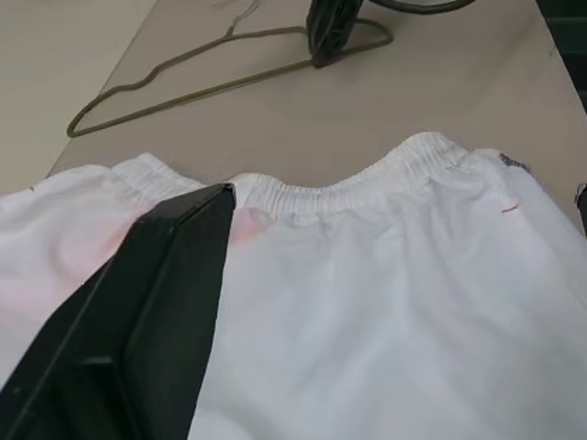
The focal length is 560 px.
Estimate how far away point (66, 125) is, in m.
0.450
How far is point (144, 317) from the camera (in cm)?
6.4
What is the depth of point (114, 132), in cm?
42.6
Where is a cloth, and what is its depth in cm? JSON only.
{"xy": [413, 332], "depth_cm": 23.7}
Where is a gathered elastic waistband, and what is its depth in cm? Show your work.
Location: (426, 154)
Endpoints: (245, 204), (467, 152)
Apparent size = √((467 − 245)² + (204 − 152)²) = 228 px
Actual size ≈ 12.5 cm
Distance = focal length × actual size ÷ apparent size = 560 × 12.5 ÷ 228 = 30.7 cm
